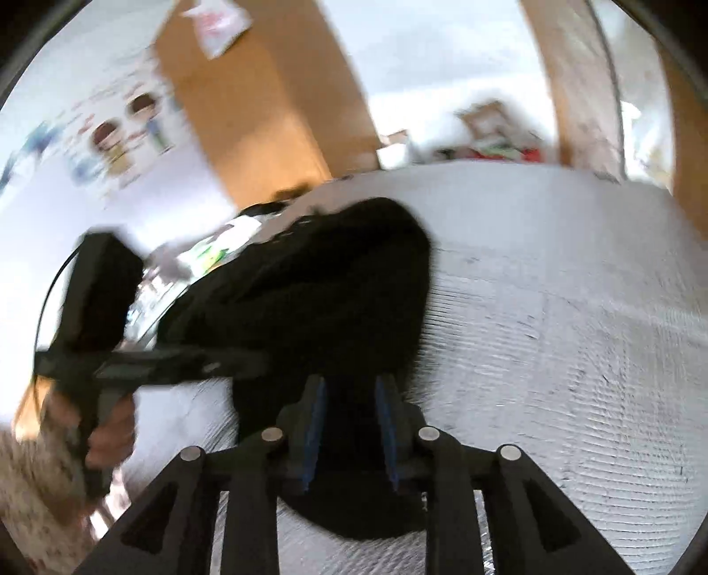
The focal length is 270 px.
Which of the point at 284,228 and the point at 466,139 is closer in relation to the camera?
the point at 284,228

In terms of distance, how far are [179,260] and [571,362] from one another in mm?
1582

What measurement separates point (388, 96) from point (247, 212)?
961 millimetres

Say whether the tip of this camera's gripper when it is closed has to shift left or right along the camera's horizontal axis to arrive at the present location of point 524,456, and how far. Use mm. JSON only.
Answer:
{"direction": "right", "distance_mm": 50}

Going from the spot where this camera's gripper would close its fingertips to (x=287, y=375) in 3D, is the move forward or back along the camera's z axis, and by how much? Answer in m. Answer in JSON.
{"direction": "forward", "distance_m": 0.068}

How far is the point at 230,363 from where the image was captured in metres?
0.17

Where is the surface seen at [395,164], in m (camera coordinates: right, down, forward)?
(0.232, -0.765, 1.263)

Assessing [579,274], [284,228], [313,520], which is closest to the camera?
[313,520]

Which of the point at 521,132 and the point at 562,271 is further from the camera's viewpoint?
the point at 521,132

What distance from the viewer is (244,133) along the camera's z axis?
1029 mm

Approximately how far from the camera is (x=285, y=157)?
1.05 meters

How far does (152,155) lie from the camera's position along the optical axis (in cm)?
103.6

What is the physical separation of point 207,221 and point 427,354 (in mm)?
1663

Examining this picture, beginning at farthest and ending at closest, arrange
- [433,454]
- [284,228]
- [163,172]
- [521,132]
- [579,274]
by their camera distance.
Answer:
[163,172], [521,132], [284,228], [579,274], [433,454]

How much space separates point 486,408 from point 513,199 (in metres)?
0.30

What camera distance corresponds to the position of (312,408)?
0.301 ft

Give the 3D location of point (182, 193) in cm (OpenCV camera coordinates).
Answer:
(-98.8, -69.0, 125.8)

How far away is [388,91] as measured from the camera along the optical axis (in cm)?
106.2

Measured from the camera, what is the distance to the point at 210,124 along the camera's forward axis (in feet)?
3.48

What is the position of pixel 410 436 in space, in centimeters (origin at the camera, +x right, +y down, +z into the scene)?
(1.8, 3.9, 7.7)

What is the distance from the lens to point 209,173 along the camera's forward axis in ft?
4.42

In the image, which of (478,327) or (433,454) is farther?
(478,327)

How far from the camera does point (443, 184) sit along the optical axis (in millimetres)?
399

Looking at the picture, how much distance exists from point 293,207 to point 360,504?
610 millimetres

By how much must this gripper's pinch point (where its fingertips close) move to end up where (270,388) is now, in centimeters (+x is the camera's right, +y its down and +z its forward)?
(-6.3, 2.3, 6.6)

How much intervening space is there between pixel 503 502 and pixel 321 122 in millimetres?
1262

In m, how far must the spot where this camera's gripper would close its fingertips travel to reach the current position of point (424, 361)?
0.08
